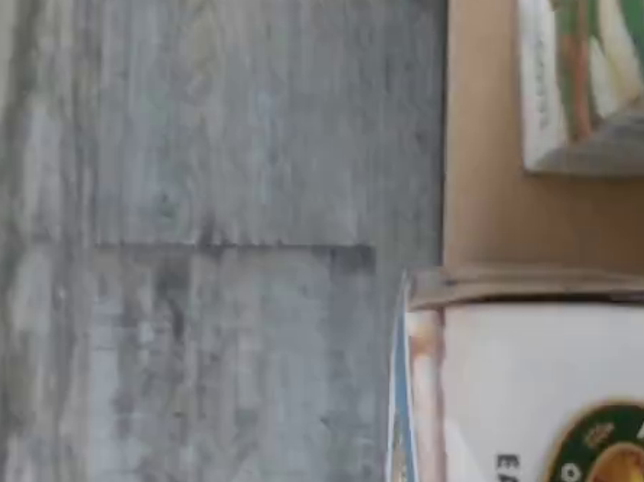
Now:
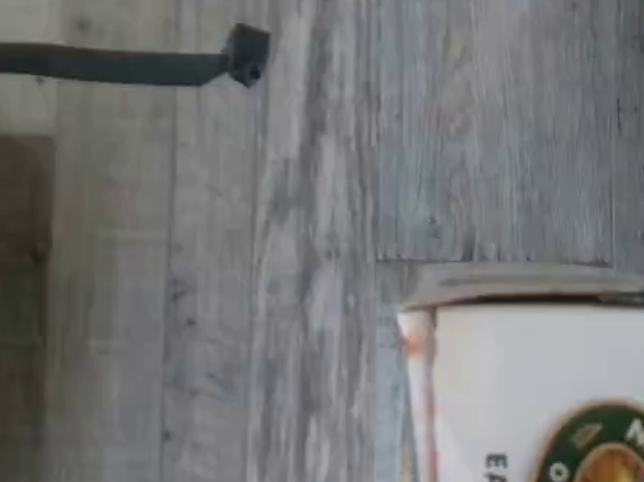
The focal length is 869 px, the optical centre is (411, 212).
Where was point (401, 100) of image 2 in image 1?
[128, 54]
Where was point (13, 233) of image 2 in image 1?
out of view
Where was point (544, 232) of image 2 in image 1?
[298, 211]
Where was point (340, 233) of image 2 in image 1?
[51, 213]
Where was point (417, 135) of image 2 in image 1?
[147, 96]
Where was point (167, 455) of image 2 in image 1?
out of view
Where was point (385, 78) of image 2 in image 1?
[110, 28]
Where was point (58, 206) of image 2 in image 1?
out of view
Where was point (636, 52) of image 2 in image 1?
[408, 0]
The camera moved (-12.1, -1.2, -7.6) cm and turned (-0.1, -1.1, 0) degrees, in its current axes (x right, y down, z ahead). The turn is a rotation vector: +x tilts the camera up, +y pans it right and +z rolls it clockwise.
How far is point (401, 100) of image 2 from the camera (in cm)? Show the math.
Same point in image 1: (128, 54)
Lens distortion: small
Corrected for the turn = (128, 54) rotated by (0.1, 1.1, 0) degrees = (146, 53)
Shift in x = 146 − 401 = -255 px
Pixels from centre = 146 − 411 = -265 px
Depth = (focal length × move right − pixels from centre × move ahead) ÷ shift = (869 × (-12.1) − (-265) × (-7.6)) ÷ (-255) = (-10514.9 − 2014) ÷ (-255) = -12528.9 ÷ (-255) = 49.1 cm
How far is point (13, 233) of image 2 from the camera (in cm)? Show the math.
Same point in image 1: out of view, so can't triangulate
Depth by eye ≈ 49.6 cm
